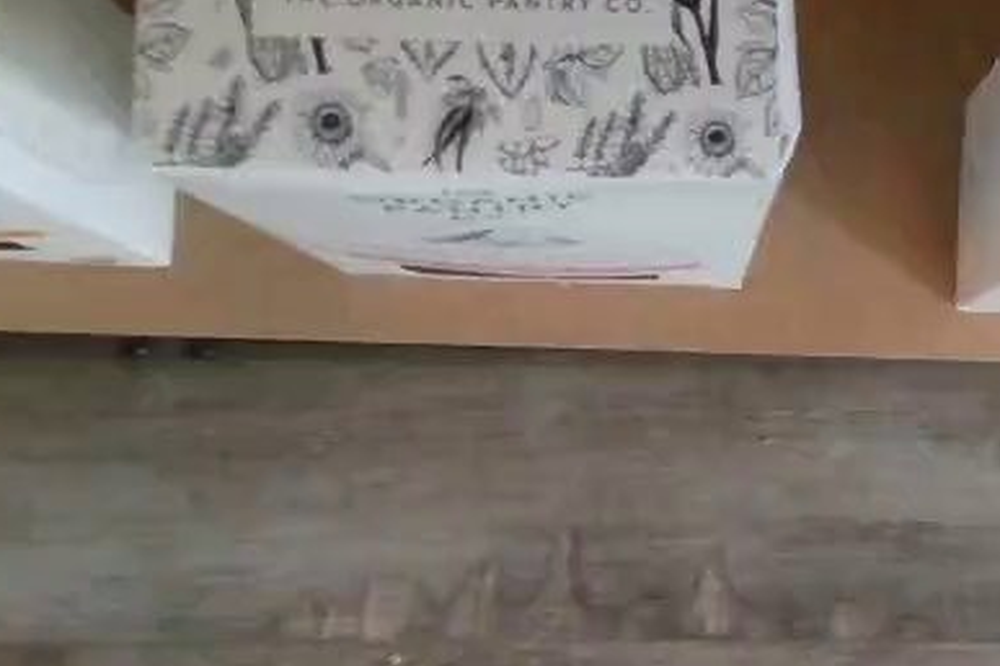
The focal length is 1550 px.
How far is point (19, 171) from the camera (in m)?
0.354
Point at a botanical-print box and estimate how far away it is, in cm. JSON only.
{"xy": [471, 58], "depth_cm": 28.7}
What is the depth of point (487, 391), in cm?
53.5
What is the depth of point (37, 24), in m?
0.358
